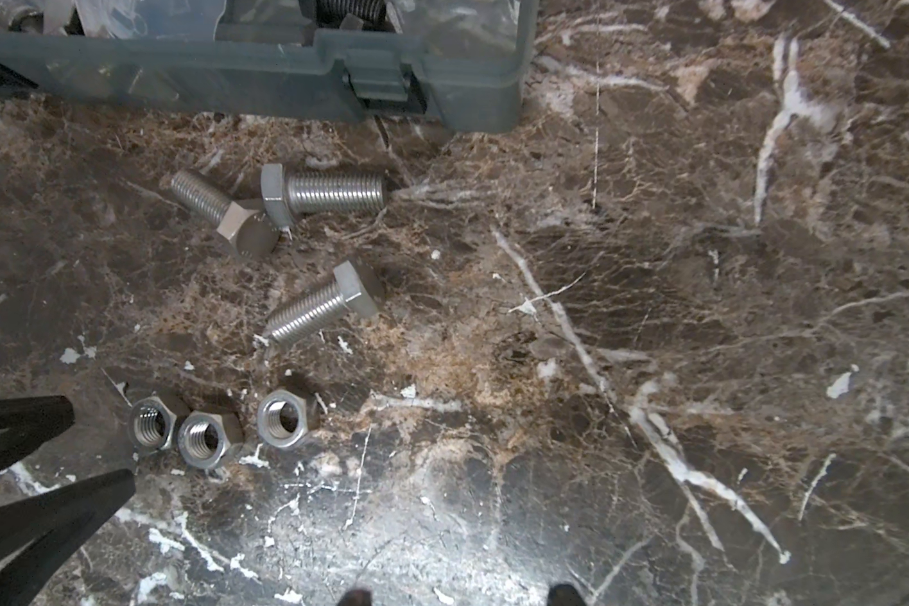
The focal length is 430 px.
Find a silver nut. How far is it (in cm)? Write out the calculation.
Location: (155, 417)
Opposite edges: (128, 432), (189, 413)
Size in the image = √((189 − 128)² + (432 − 413)²) = 64 px
True size ≈ 2.8 cm
Depth = focal length × true size ÷ size in the image = 430 × 2.8 ÷ 64 = 18.8 cm
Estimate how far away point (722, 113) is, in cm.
17.7
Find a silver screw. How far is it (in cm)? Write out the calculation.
Location: (240, 221)
Opposite edges: (188, 170), (271, 251)
Size in the image = √((271 − 188)² + (251 − 170)²) = 116 px
True size ≈ 5.1 cm
Depth = focal length × true size ÷ size in the image = 430 × 5.1 ÷ 116 = 18.9 cm
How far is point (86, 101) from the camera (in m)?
0.214
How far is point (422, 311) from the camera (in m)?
0.195
